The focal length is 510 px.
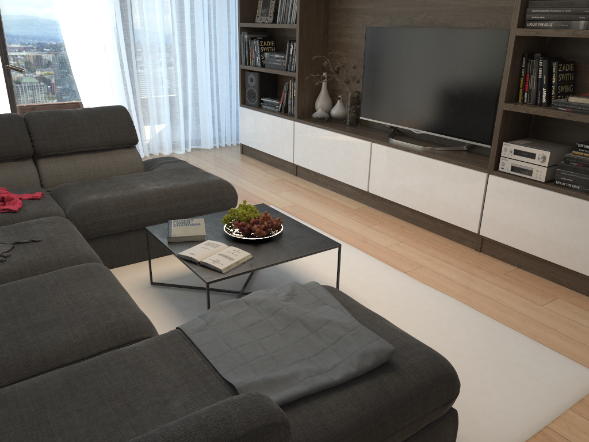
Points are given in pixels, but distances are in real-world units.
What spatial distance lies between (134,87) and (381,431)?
14.5 ft

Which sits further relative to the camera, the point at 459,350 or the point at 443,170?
the point at 443,170

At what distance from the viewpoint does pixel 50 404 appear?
1279 mm

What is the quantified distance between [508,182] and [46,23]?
4.27 m

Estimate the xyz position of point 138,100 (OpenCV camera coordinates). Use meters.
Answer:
(-1.52, -1.18, 4.98)

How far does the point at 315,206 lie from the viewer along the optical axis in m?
3.95

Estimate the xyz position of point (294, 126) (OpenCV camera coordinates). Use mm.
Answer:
(3, -839, 4548)

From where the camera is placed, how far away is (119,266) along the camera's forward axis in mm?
2877

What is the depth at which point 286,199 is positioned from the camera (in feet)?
13.4

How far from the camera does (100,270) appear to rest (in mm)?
1971

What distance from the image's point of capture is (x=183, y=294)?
2602 millimetres

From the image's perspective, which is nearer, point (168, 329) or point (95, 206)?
point (168, 329)

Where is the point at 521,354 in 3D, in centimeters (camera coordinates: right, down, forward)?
(97, 57, 218)

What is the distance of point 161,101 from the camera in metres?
5.11

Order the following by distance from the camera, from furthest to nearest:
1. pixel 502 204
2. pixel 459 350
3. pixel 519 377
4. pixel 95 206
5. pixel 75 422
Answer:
pixel 502 204 → pixel 95 206 → pixel 459 350 → pixel 519 377 → pixel 75 422

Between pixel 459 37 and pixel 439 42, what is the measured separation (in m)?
0.16

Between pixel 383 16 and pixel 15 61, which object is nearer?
pixel 383 16

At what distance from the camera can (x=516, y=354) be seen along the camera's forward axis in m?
2.18

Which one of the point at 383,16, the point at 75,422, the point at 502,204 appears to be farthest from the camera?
the point at 383,16

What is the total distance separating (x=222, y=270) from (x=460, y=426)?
107 centimetres

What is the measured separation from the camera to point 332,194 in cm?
424

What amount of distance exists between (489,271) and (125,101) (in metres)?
3.63

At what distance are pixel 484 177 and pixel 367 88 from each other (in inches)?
52.7
